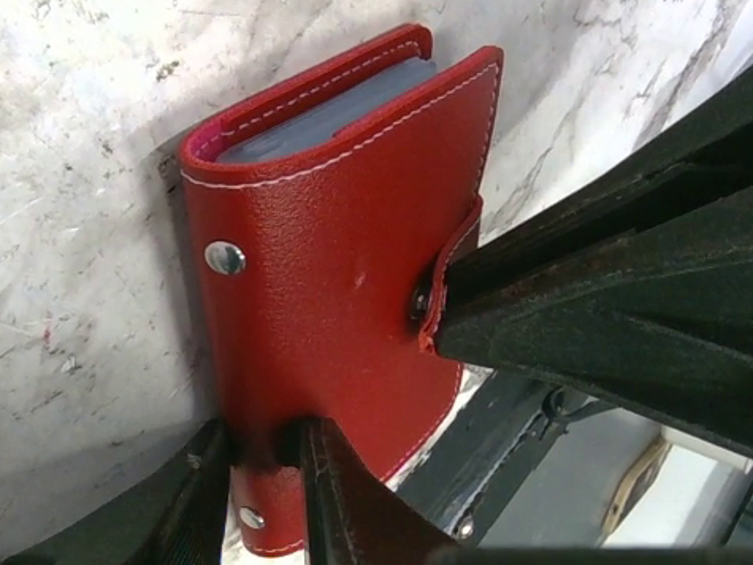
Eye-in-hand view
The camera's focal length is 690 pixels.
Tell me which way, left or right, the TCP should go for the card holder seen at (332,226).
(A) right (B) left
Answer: A
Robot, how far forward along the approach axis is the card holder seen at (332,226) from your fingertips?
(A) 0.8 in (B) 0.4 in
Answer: B
